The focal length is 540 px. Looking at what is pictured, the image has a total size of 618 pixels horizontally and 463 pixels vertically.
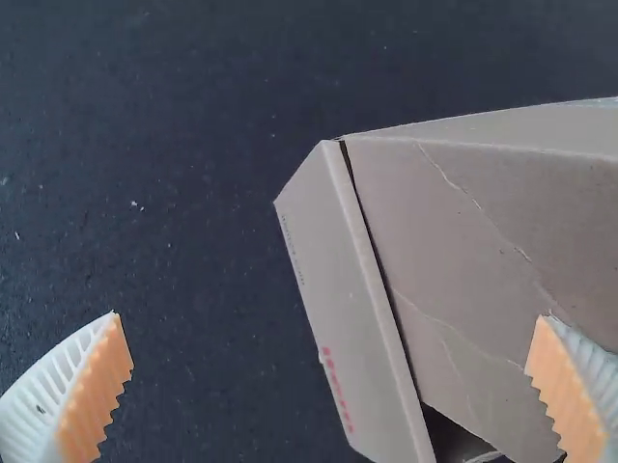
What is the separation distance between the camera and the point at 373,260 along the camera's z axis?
172mm

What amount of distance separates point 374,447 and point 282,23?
0.23 metres

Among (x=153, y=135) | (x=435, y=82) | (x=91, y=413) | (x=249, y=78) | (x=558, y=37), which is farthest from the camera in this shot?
(x=558, y=37)

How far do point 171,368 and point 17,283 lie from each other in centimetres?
8.8

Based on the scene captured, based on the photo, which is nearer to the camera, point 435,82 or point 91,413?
point 91,413

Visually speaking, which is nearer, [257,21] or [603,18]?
[257,21]

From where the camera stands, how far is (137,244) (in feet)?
0.77

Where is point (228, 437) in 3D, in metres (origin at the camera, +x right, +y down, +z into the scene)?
(-0.049, 0.091, 0.230)

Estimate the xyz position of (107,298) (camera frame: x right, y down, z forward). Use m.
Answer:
(-0.105, 0.027, 0.227)

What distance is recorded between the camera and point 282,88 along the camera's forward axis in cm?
27.4

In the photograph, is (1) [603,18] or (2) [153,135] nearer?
(2) [153,135]

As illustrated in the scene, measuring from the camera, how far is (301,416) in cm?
24.1

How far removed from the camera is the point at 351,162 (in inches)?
6.79

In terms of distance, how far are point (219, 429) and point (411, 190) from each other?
152 millimetres

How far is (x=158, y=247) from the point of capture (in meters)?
0.24

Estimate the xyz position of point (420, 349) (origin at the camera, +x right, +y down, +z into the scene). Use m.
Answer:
(0.028, 0.035, 0.168)

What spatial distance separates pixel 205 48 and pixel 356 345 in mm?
178

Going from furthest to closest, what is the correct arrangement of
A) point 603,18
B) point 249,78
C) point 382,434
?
point 603,18
point 249,78
point 382,434

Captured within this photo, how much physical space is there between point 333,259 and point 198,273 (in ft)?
0.26

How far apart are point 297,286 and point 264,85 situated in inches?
4.24

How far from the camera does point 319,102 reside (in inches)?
10.94

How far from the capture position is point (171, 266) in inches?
9.40

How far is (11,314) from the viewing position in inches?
8.25
